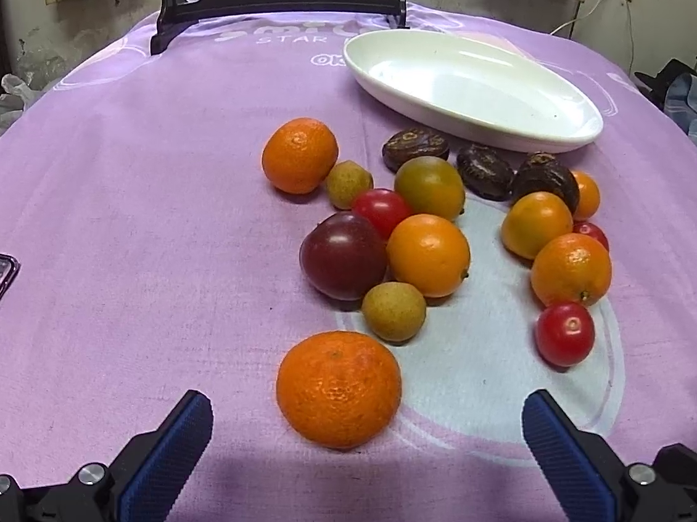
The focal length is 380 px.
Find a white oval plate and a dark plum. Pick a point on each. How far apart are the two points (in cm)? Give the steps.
White oval plate: pixel (471, 90), depth ≈ 33.3 cm
Dark plum: pixel (343, 255), depth ≈ 15.5 cm
Offset across the image ≈ 21.8 cm
Depth offset = 33.3 - 15.5 = 17.8 cm
Distance = √(offset across the image² + depth offset²) = √(21.8² + 17.8²) = 28.1 cm
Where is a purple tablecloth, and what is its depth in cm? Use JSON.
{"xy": [126, 204], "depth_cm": 20.2}
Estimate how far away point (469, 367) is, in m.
0.160
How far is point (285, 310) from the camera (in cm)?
17.0
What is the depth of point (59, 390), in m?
0.131
